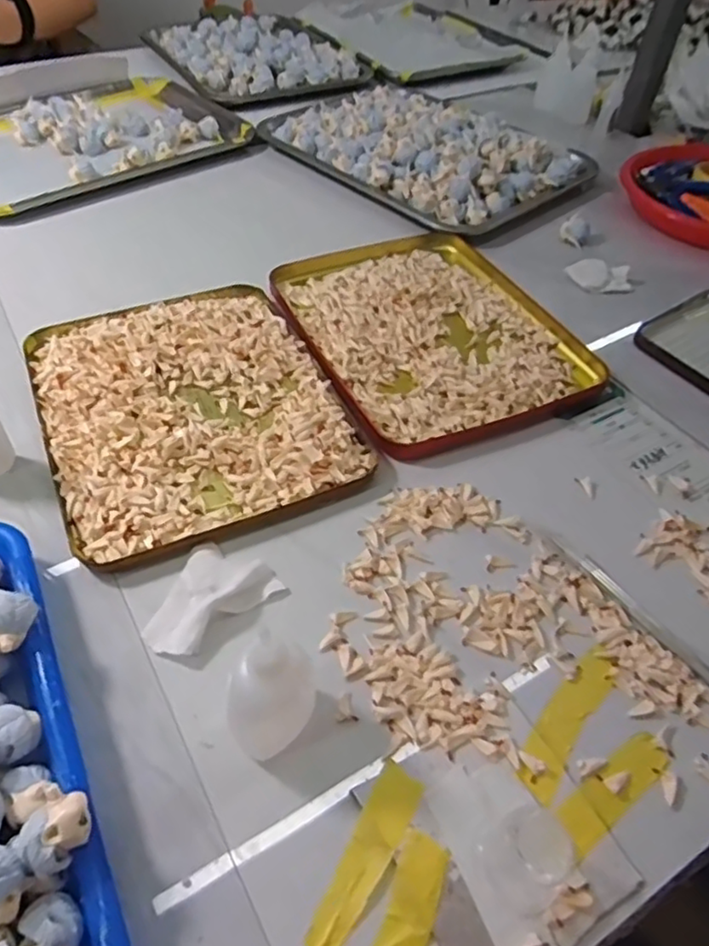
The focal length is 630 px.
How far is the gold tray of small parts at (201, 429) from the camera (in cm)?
45.4
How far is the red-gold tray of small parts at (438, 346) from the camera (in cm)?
52.8
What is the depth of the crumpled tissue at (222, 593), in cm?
35.5
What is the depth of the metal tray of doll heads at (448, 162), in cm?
74.1
